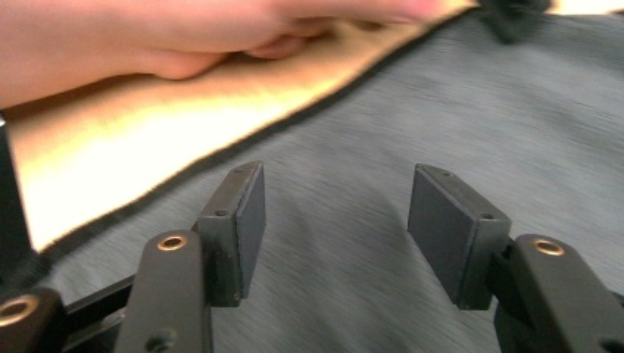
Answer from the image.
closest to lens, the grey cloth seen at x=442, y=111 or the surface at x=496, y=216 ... the surface at x=496, y=216
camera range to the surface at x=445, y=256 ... 79 mm
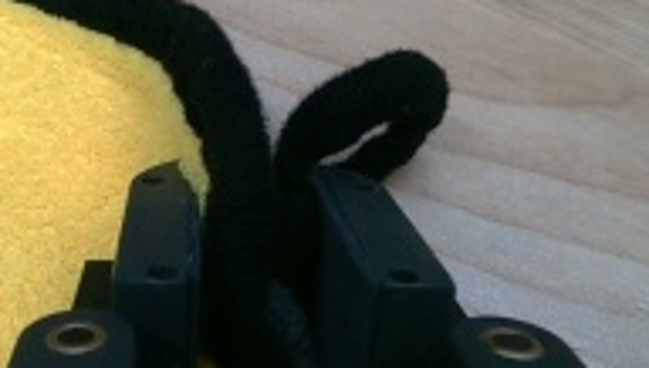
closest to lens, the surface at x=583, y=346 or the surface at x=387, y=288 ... the surface at x=387, y=288
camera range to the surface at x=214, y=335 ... 86 mm
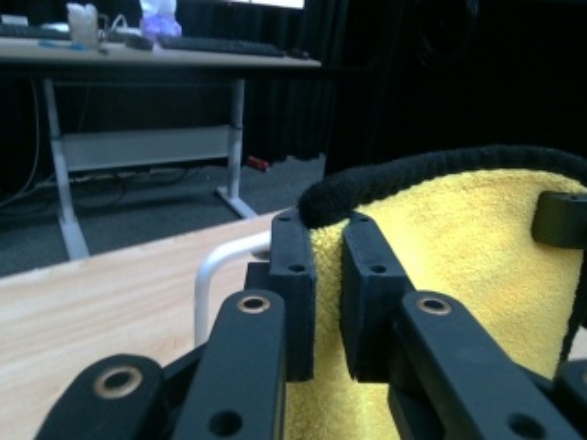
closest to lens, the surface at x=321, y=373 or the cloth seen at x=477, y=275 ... the surface at x=321, y=373
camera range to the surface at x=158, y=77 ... 1052 mm
